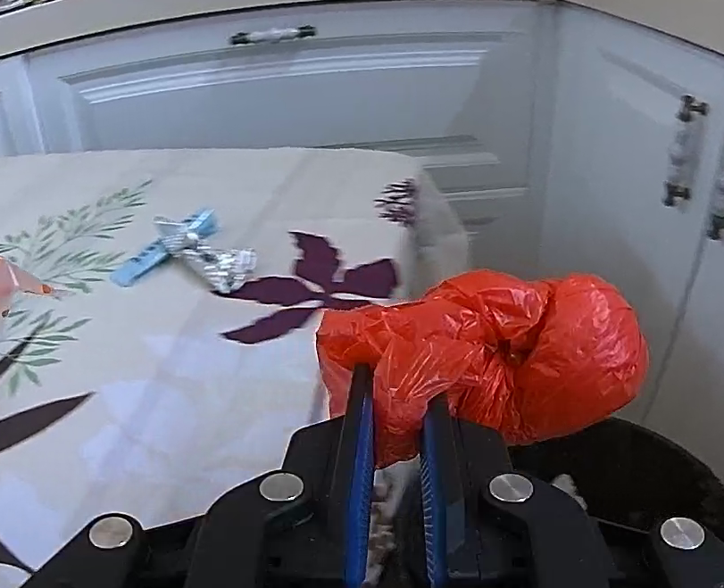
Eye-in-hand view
What distance separates the crumpled red plastic bag at (496, 358) from the camera?
A. 12.5 cm
B. 6.4 cm
Answer: A. 12.5 cm
Say the depth of the dark round bin at (684, 483).
A. 25.3 cm
B. 39.0 cm
Answer: B. 39.0 cm
Let me know the depth of pixel (141, 215).
A. 85.5 cm
B. 345.6 cm
C. 171.9 cm
D. 42.6 cm
Answer: D. 42.6 cm
How far from the camera would you say pixel (379, 113) is?
A. 44.2 cm
B. 77.4 cm
Answer: B. 77.4 cm
Is pixel (289, 256) located more distant from the camera compared to pixel (537, 108)?
A. No
B. Yes
Answer: A. No
What's the distance to pixel (562, 348) from the camera position?
A. 3.8 cm
B. 12.3 cm
C. 22.1 cm
D. 6.9 cm
Answer: B. 12.3 cm
From this vantage point, how far off is pixel (607, 473)?
A. 44.4 cm
B. 25.6 cm
Answer: A. 44.4 cm
